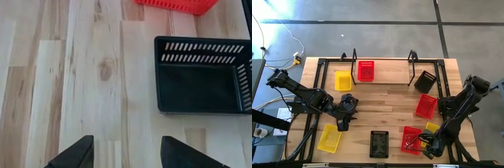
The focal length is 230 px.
range to the black basket at x=208, y=84 = 36.3 centimeters
the black basket at x=208, y=84 lateral side = right
